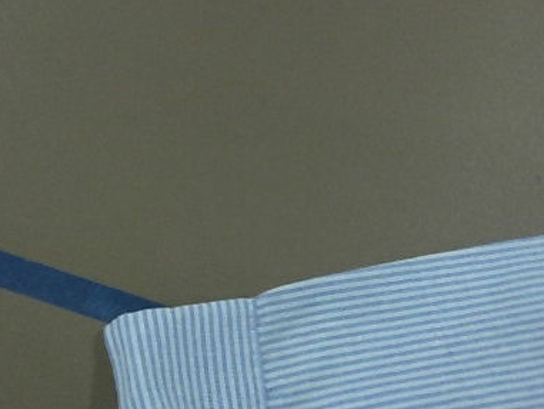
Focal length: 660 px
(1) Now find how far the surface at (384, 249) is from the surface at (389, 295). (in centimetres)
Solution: 1.6 cm
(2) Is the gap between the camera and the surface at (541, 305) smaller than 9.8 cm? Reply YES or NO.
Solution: NO
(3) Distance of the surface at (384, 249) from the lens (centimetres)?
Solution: 19.8 cm
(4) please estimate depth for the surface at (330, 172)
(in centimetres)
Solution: 20.4 cm
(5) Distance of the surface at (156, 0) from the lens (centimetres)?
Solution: 21.2 cm
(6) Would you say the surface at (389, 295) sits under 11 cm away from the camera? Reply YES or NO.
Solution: NO
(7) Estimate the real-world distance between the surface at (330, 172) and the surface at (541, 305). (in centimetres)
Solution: 7.1 cm
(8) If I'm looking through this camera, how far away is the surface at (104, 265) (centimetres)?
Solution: 18.0 cm
